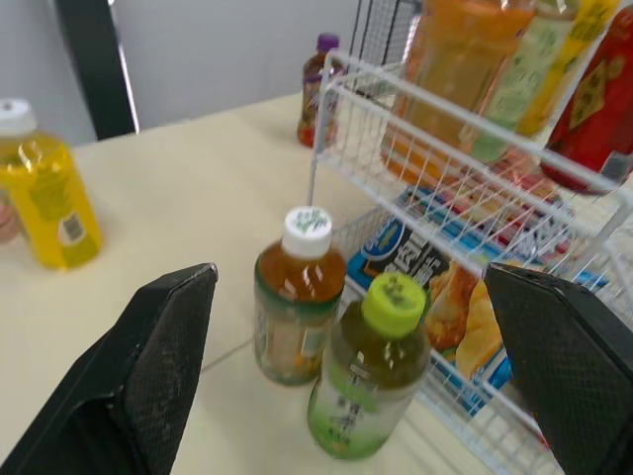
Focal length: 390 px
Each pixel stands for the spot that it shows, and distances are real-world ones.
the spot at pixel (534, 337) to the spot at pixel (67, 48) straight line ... 75.7 centimetres
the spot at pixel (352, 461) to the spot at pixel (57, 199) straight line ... 32.0 centimetres
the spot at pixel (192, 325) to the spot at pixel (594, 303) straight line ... 7.9 centimetres
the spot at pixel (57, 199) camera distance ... 33.0 centimetres
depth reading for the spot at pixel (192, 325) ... 8.3 centimetres
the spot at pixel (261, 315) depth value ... 27.1 centimetres
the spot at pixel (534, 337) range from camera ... 7.9 centimetres
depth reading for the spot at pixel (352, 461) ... 28.2 centimetres
